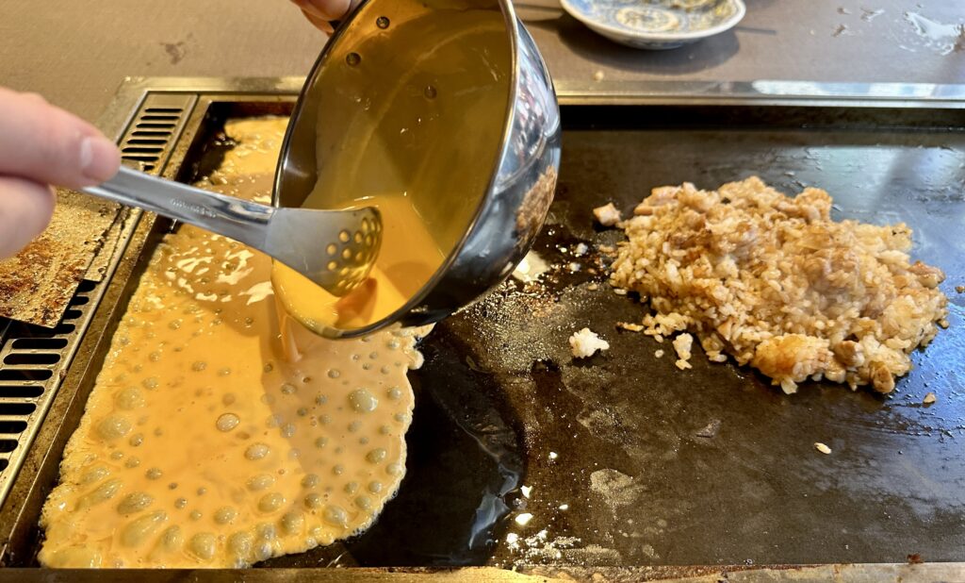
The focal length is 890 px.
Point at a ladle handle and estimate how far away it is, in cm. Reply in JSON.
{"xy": [190, 205], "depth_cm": 40.1}
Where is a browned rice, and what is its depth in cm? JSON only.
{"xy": [778, 284], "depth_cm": 59.0}
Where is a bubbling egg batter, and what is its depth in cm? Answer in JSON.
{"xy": [229, 411], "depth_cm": 53.0}
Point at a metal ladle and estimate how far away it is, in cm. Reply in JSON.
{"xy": [266, 227], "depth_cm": 44.2}
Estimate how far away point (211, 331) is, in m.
0.57
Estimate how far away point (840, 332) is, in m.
0.58
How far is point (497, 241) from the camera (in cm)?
43.4
